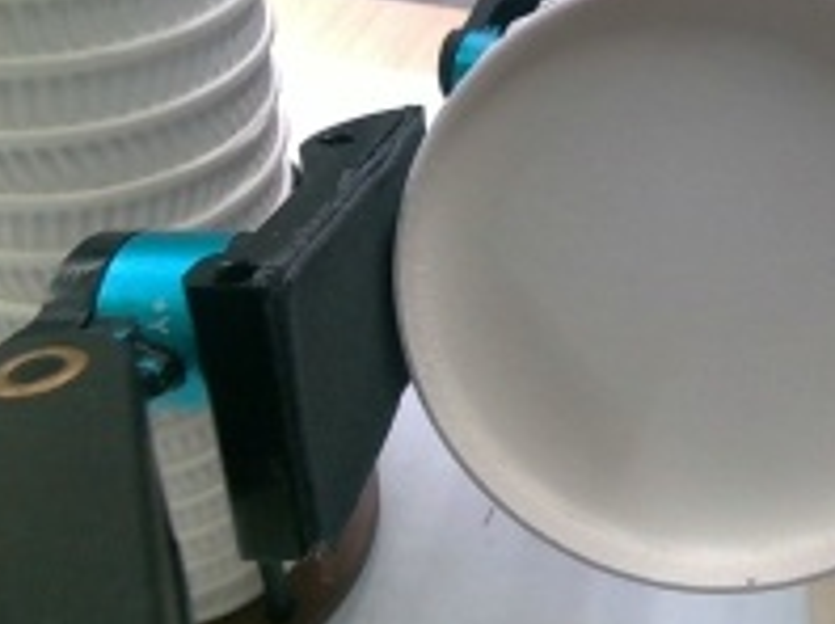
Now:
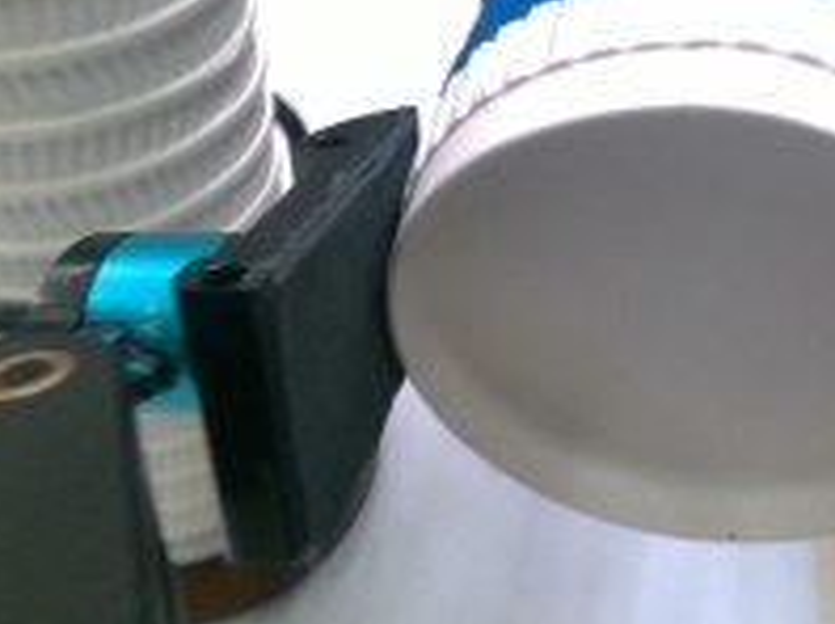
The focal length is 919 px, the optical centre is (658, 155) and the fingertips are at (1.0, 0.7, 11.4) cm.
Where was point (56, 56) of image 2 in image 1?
[94, 132]
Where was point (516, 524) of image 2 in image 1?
[516, 587]
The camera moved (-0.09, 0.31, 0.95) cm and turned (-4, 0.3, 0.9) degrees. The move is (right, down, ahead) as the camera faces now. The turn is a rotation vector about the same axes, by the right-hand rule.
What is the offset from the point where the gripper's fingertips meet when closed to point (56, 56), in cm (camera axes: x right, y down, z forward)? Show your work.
Match in image 1: (94, 132)
Lens distortion: small
Without the rotation = (94, 132) rotated by (4, -0.3, -0.9) degrees = (84, 76)
Disparity in x = 84 − 56 = 28 px
Pixels from centre = 84 − 658 = -574 px
Depth = (focal length × move right − pixels from centre × move ahead) / disparity = (919 × (-0.09) − (-574) × 0.95) / 28 = (-82.71 − (-545.3)) / 28 = 462.59 / 28 = 16.5 cm
Right of the camera = (x − centre x) × depth / focal length = (56 − 658) × 16.5 / 919 = -10.8 cm
Down from the camera = (y − centre y) × depth / focal length = (56 − 155) × 16.5 / 919 = -1.8 cm
Offset = (right, down, depth) − fingertips = (-10.8, -1.8, 16.5) − (1.0, 0.7, 11.4) = (-11.8, -2.5, 5.1) cm
Between the fingers? no
